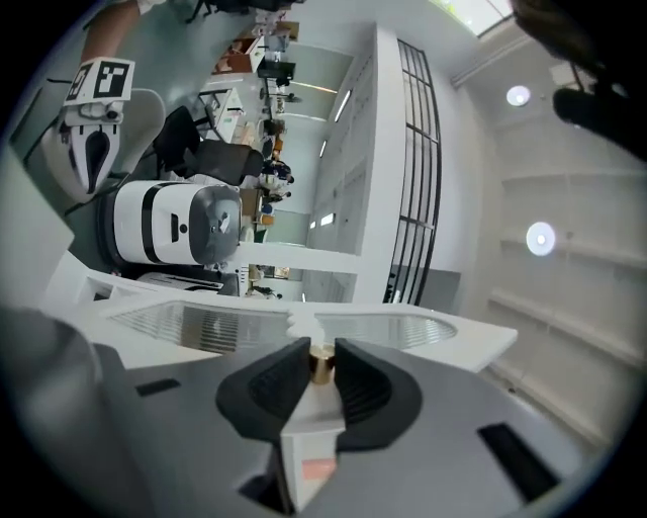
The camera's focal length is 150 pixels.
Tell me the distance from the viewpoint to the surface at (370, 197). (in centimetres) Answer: About 167.3 cm
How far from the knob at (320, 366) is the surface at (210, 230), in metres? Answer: About 0.963 m
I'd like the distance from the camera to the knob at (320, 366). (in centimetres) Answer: About 10.0 cm
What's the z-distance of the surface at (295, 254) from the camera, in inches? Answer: About 65.9 in
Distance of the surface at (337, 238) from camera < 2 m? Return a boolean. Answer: False
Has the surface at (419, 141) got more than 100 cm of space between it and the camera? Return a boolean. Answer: True
